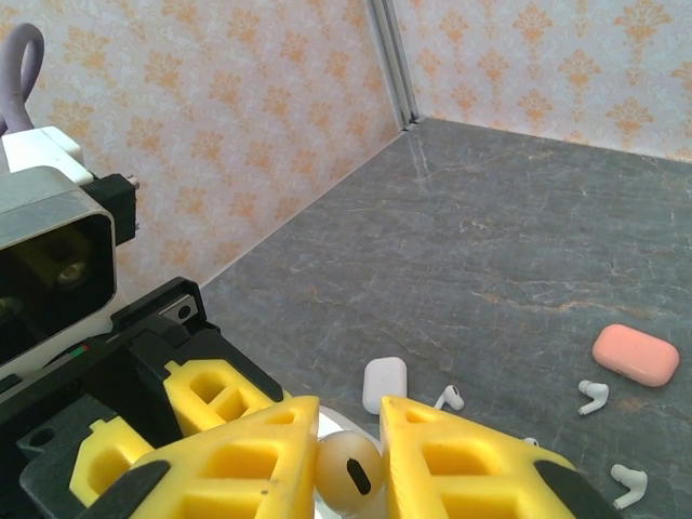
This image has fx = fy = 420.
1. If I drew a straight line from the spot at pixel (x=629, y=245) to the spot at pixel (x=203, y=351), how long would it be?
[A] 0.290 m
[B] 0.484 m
[B] 0.484 m
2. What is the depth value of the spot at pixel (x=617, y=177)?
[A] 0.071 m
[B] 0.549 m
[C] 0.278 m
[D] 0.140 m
[B] 0.549 m
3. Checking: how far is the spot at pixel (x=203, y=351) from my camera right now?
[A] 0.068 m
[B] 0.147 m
[B] 0.147 m
